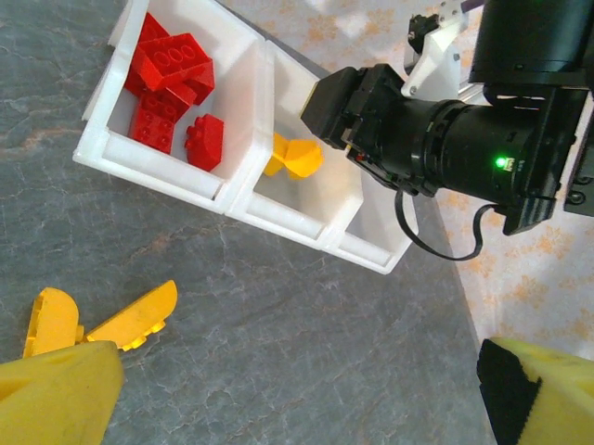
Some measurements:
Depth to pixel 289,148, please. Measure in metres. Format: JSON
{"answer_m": 0.378}
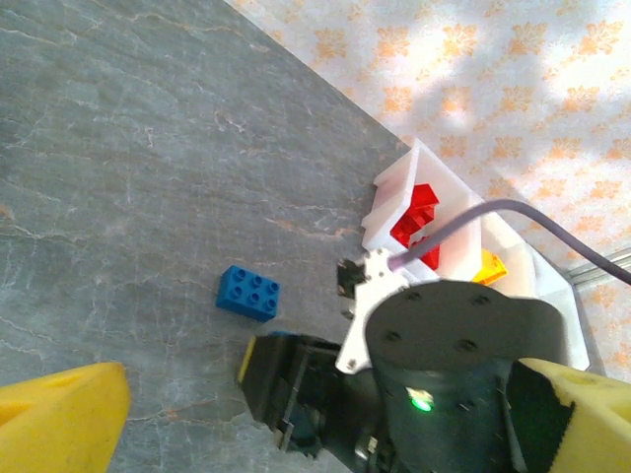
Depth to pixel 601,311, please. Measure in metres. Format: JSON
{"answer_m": 0.843}
